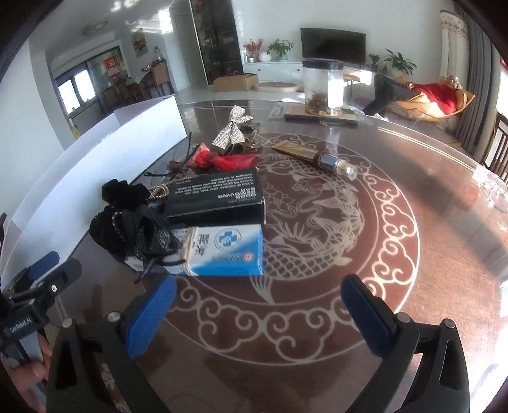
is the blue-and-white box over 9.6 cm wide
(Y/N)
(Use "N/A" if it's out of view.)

N

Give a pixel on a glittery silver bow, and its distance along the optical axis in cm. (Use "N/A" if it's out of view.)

<230, 128>, 26.7 cm

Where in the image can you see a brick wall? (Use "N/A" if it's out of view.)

N/A

